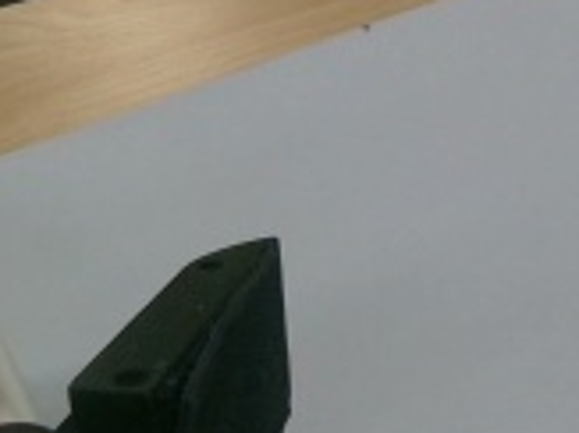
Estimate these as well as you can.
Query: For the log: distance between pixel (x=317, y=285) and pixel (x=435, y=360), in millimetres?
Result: around 50 mm
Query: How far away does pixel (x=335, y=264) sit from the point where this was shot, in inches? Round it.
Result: around 11 in
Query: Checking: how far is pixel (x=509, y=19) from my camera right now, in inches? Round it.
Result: around 14 in
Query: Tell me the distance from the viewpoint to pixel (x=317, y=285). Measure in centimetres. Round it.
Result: around 28 cm
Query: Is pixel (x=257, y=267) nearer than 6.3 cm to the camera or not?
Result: no
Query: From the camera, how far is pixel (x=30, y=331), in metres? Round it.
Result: around 0.27 m
